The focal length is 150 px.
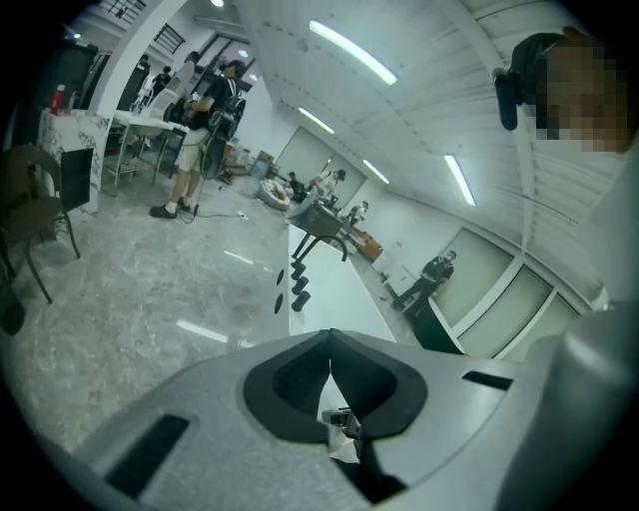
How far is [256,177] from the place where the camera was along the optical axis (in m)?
4.735

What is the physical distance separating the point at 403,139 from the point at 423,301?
340.1 cm

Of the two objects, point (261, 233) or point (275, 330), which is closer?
point (275, 330)

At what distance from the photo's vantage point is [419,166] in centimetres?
286.7

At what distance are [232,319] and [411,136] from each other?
373.8 centimetres

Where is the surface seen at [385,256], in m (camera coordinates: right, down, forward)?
(1.884, 0.013, 4.461)

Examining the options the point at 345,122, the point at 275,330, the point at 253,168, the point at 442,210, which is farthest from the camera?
the point at 253,168

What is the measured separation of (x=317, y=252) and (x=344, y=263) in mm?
320

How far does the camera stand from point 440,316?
235.6 cm

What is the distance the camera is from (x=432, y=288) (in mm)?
2664

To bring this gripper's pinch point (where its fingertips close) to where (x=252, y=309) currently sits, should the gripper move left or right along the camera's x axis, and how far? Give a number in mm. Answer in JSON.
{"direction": "left", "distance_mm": 568}

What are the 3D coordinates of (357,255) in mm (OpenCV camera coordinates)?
(1038, -49, 4630)

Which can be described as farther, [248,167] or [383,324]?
[248,167]

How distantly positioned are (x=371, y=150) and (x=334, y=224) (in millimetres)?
3188

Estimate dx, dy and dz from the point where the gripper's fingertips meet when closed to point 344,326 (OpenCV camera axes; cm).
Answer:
(16.1, 53.0, 107.2)

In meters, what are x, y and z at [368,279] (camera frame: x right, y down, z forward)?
(1.045, 0.552, 3.463)

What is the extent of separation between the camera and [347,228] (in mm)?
3727

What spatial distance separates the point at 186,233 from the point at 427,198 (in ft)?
18.072

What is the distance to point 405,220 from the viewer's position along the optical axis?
456.0cm

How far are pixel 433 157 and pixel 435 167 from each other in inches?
11.88

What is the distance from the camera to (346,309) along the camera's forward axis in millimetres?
1261

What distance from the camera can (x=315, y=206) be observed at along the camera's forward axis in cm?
258.7

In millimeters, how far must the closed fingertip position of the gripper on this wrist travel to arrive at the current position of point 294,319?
497

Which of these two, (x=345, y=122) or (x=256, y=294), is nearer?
(x=256, y=294)

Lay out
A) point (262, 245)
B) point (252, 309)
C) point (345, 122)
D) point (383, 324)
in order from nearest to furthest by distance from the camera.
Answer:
1. point (383, 324)
2. point (252, 309)
3. point (262, 245)
4. point (345, 122)

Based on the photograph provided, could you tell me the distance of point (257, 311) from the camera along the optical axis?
3.557 feet

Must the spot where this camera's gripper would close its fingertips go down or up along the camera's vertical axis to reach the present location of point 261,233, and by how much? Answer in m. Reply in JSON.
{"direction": "up", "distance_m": 0.397}
